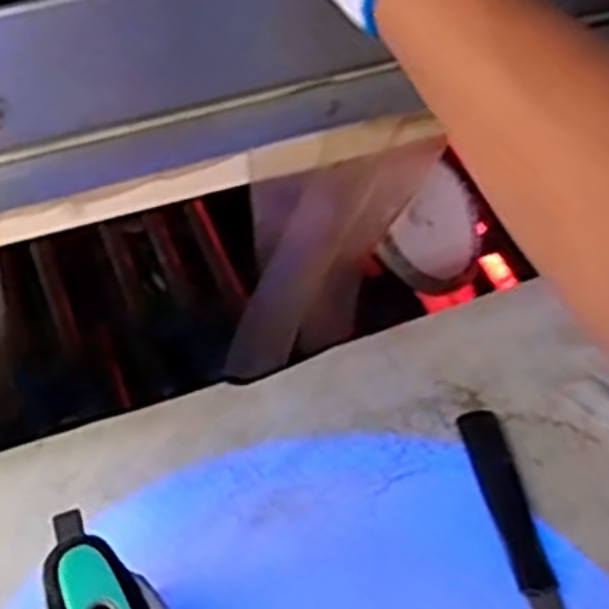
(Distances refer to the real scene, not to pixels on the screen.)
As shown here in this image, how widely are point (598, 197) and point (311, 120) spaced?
0.186m

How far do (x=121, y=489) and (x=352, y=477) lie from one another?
158 mm

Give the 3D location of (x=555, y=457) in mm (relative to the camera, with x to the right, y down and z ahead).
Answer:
(171, 106, 671)

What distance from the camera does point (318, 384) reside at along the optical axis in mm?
693

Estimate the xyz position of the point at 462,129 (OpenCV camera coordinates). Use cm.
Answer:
(6.6, -7.3, 42.3)

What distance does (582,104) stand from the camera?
39.4cm

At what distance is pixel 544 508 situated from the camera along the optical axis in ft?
2.123

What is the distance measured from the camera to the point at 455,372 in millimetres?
707

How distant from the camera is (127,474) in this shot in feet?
2.089

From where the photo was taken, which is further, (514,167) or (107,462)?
(107,462)

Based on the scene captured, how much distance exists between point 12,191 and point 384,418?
1.044 ft

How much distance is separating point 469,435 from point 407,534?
82 millimetres

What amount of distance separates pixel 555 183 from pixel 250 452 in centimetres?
32.4

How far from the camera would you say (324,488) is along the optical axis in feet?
2.115

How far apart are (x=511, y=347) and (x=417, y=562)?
0.180 m

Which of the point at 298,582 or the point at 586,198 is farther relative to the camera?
the point at 298,582

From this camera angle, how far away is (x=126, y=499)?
62.8 cm

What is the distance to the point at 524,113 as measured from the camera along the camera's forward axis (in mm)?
403

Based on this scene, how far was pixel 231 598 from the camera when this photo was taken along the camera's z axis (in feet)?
1.955

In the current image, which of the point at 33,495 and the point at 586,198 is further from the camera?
the point at 33,495

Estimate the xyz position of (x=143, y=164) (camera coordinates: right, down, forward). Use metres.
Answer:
(-0.087, -0.075, 0.521)
